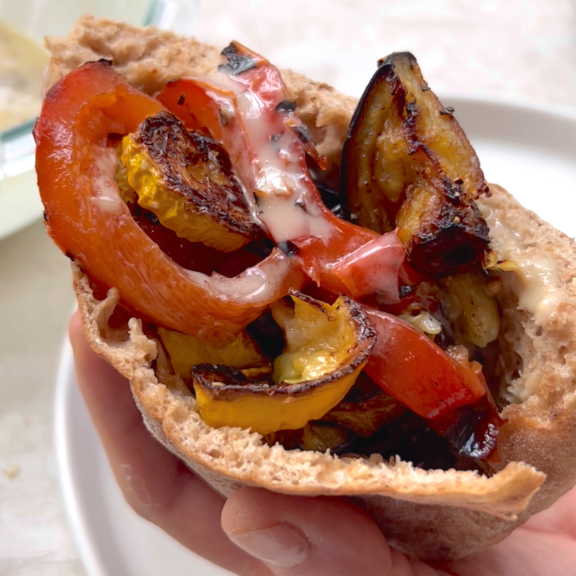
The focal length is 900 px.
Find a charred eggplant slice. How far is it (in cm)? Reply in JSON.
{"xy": [414, 170], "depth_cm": 22.8}
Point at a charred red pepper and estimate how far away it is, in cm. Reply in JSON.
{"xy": [112, 221], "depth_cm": 21.1}
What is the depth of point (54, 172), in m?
0.213
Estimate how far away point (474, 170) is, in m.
0.224
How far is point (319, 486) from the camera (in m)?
0.197
